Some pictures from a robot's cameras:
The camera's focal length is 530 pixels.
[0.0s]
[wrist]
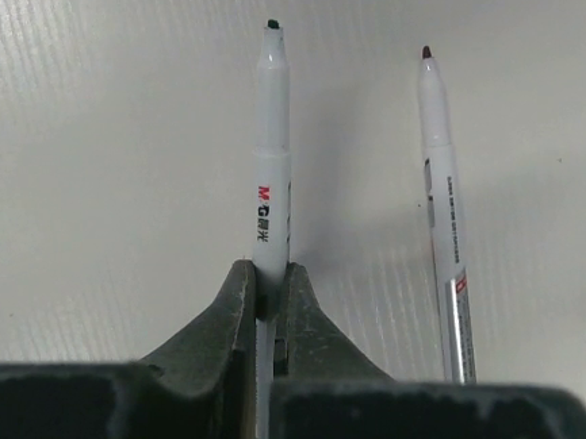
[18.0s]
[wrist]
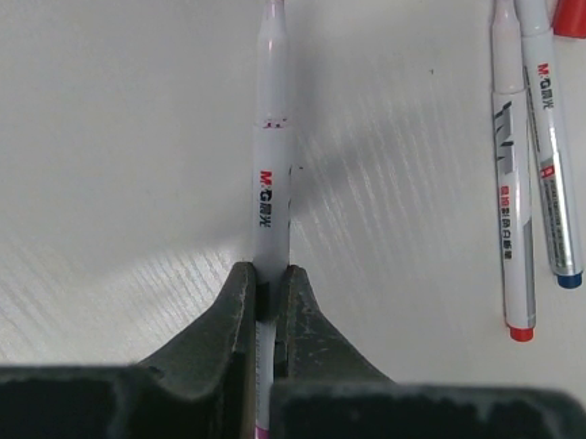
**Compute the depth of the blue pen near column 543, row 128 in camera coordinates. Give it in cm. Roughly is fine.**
Approx. 18 cm.

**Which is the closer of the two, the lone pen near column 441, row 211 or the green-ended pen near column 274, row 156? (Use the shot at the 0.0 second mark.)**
The green-ended pen.

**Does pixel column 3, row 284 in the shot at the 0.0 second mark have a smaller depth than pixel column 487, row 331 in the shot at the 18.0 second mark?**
Yep.

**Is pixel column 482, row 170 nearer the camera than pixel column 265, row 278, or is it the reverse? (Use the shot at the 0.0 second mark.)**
Pixel column 265, row 278.

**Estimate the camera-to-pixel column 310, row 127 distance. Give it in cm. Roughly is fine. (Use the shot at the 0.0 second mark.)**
Approx. 18 cm.

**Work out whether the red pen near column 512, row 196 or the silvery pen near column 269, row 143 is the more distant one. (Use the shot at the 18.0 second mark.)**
The red pen.

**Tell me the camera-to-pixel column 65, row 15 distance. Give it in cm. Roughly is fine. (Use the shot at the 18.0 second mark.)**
Approx. 13 cm.

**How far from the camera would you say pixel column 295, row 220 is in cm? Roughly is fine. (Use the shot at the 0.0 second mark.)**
Approx. 18 cm.

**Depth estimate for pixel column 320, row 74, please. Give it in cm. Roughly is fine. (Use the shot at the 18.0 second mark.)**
Approx. 15 cm.

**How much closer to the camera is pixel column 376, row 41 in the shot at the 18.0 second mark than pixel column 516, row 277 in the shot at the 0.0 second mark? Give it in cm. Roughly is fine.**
4 cm.

